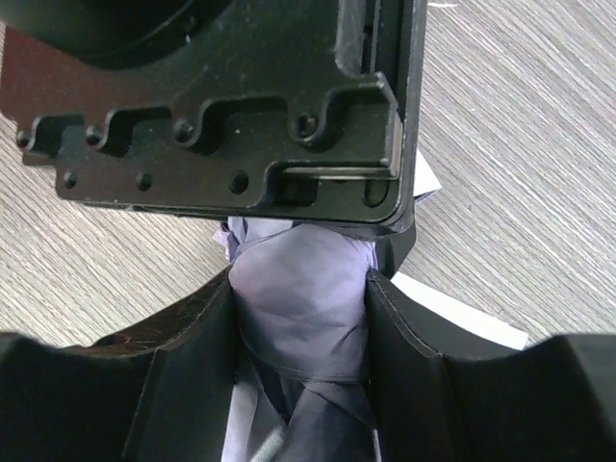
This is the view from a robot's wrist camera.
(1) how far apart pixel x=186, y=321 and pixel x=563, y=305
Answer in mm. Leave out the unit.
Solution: 197
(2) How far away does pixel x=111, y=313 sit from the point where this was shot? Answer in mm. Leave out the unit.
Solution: 188
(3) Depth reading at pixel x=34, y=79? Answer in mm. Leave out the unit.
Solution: 69
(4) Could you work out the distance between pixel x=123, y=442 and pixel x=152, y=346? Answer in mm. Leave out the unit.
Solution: 17
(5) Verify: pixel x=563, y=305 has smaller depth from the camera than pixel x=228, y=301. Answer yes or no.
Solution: no
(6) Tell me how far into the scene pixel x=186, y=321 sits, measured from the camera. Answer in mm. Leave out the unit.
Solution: 89
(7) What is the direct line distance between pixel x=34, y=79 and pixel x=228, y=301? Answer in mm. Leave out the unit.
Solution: 75
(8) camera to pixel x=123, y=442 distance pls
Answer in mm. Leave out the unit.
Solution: 61
